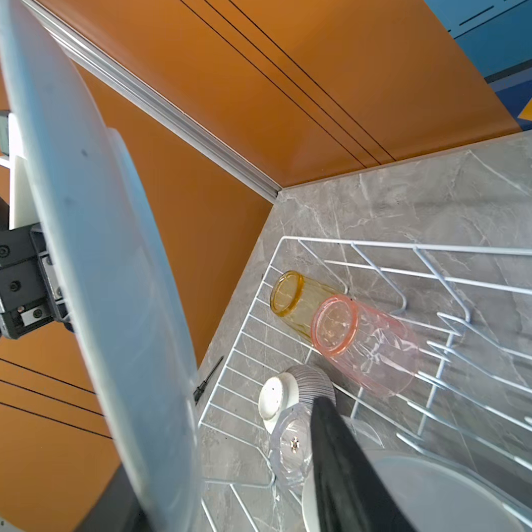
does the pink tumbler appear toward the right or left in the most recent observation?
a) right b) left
a)

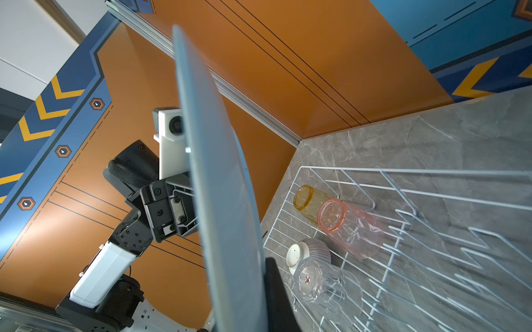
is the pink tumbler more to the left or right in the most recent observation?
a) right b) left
a)

